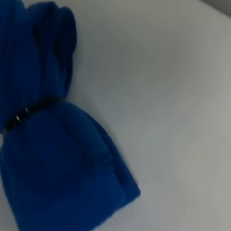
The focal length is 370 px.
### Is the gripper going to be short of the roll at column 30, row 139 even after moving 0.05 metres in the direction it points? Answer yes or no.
Yes

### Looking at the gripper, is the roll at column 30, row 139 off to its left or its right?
From what I can see, left.

